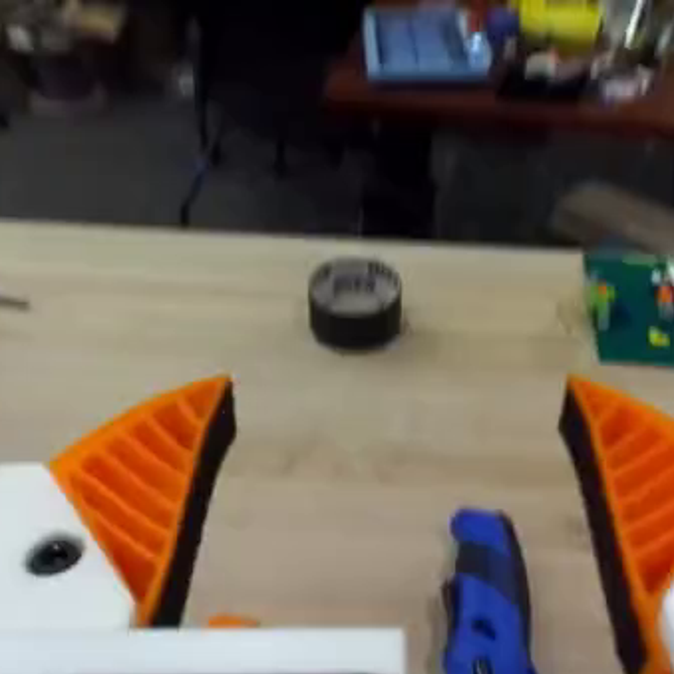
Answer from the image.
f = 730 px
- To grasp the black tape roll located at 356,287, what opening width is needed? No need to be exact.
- 3in.
